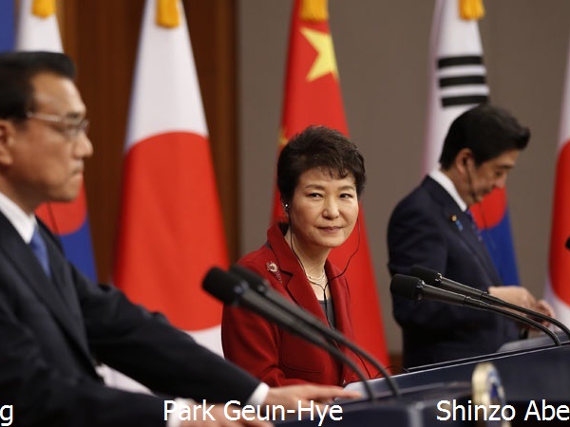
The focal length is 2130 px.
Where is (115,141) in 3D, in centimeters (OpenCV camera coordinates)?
(-98, -42, 1232)

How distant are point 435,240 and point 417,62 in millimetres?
5623

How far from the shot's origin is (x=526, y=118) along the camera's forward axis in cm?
1246

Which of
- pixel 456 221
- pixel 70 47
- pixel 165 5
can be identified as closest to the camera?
pixel 456 221

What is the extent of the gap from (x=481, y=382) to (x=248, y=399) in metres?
0.45

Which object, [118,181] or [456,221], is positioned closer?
[456,221]

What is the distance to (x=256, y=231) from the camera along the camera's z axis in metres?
12.8

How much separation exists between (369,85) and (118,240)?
3.80 meters

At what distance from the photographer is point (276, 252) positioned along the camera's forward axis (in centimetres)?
541

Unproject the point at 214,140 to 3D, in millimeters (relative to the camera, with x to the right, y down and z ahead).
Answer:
(-428, -439, 12872)

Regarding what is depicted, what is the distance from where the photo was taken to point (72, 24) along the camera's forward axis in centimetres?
1169

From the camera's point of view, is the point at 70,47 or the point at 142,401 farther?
the point at 70,47

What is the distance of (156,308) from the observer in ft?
29.6

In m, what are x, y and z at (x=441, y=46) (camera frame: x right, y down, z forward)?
(0.74, -0.79, 10.10)

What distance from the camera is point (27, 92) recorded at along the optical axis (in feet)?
11.9

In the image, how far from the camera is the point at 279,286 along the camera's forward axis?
17.2ft

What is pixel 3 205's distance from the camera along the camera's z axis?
12.0 feet

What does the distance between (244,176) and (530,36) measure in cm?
193

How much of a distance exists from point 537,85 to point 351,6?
121cm

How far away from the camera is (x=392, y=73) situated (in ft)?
41.3

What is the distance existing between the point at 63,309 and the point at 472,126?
382 centimetres

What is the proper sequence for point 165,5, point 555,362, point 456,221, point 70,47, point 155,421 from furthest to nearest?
point 70,47, point 165,5, point 456,221, point 555,362, point 155,421

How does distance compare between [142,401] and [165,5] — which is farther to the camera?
[165,5]
